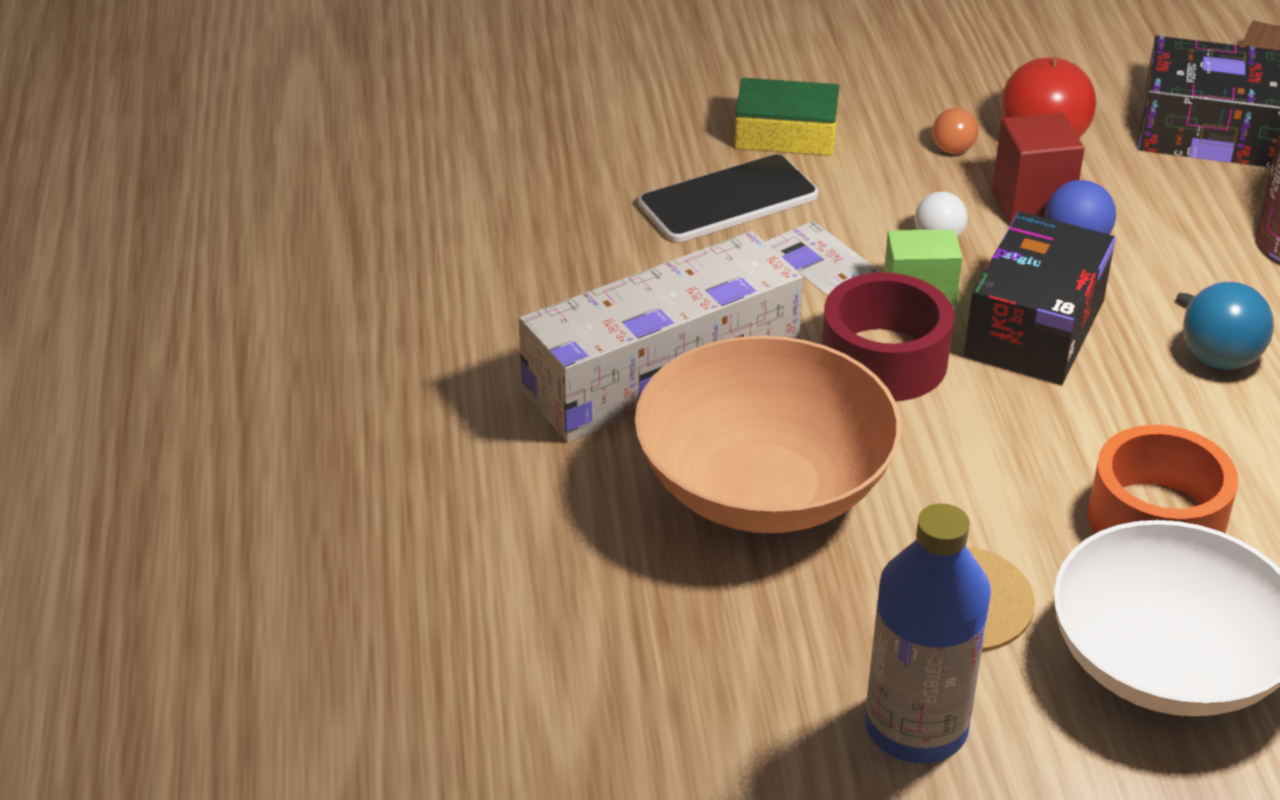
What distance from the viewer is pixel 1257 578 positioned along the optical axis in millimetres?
1367

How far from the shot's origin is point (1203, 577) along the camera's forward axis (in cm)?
138.8

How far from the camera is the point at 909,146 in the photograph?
1.811m

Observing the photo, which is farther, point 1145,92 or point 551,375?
point 1145,92

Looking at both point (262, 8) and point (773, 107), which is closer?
point (773, 107)

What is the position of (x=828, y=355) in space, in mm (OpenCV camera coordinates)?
(137, -32, 1501)

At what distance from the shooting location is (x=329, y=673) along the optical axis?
1.346 metres

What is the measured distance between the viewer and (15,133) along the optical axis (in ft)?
5.990

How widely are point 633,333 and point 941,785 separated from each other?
0.409m

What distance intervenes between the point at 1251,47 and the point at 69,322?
103.5 cm

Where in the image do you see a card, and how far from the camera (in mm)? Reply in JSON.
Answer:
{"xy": [819, 256], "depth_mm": 1688}

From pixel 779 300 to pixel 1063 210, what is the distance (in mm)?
271

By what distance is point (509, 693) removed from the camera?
1.333m

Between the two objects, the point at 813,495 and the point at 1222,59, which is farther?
the point at 1222,59

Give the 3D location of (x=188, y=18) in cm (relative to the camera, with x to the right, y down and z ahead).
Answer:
(-43.1, -36.4, 197.6)

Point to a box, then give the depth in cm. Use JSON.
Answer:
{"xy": [1039, 297], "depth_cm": 154.2}

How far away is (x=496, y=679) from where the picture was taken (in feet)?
4.404

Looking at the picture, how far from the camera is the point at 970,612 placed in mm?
1213

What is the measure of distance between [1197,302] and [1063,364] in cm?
11.2
